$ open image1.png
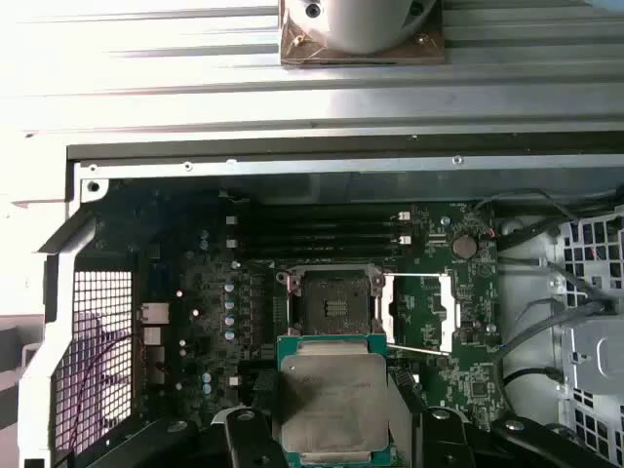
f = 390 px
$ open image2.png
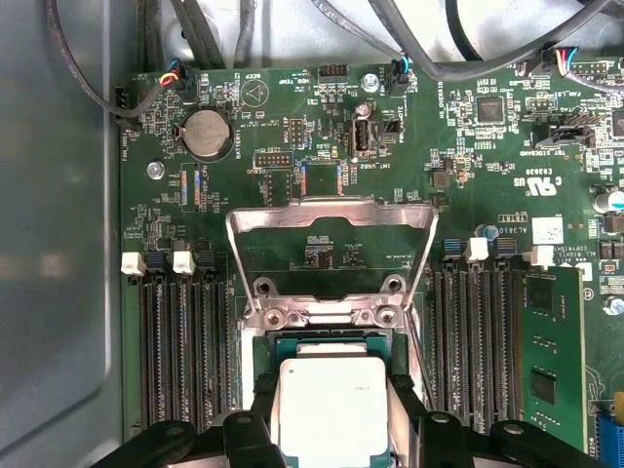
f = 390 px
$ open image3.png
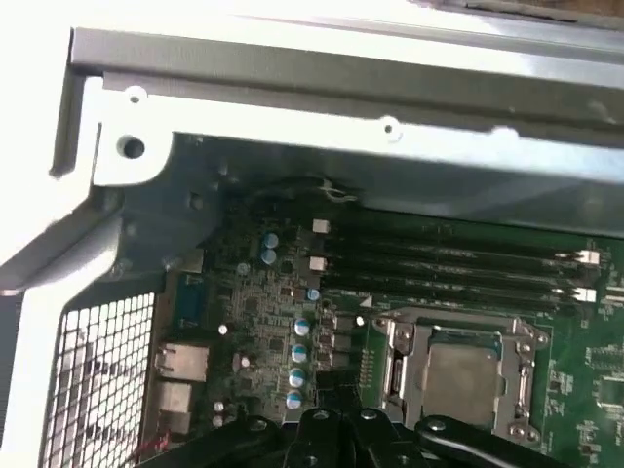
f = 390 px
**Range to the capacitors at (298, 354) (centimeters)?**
Around 21.2 centimetres.

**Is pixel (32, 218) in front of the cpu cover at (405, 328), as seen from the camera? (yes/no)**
Yes

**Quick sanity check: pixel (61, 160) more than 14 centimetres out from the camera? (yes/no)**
No

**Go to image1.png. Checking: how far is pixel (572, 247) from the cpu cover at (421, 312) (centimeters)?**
Best guess: 14.2 centimetres.

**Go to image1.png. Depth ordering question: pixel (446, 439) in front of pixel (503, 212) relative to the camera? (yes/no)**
Yes

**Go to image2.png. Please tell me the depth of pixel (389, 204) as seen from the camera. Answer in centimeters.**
Pixel (389, 204) sits about 16.5 centimetres away.

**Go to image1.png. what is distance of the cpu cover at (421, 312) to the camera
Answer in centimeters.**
Estimated at 33.7 centimetres.

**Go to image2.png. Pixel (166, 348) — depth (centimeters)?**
16.4 centimetres.

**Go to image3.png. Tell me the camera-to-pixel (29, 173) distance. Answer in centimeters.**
Maybe 7.6 centimetres.

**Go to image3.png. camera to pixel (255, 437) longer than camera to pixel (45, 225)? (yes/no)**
Yes

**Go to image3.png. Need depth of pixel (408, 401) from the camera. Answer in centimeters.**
Roughly 21.4 centimetres.

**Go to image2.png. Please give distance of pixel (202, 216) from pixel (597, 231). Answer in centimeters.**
17.0 centimetres or so.

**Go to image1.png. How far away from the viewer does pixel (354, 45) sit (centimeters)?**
Pixel (354, 45) sits about 36.1 centimetres away.

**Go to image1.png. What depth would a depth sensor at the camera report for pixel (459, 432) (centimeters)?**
Maybe 10.1 centimetres.

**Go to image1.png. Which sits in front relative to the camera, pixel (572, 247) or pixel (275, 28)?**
Pixel (572, 247) sits closer.

